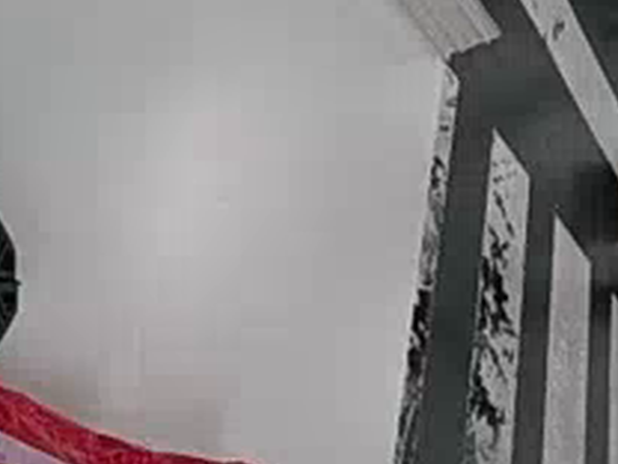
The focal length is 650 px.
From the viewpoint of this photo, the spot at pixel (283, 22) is 39.1 cm away.
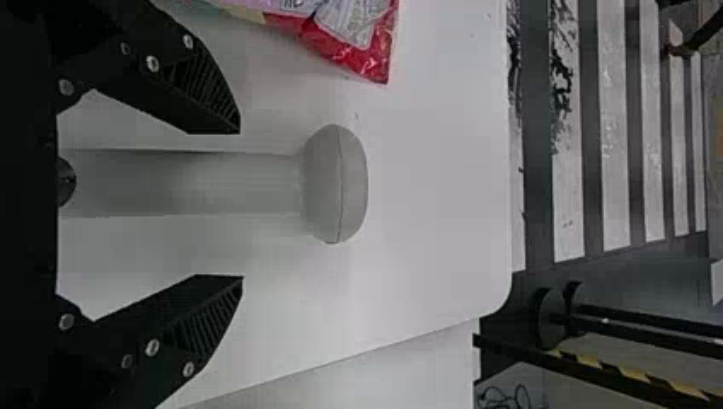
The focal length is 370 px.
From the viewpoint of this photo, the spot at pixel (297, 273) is 25.3 cm away.
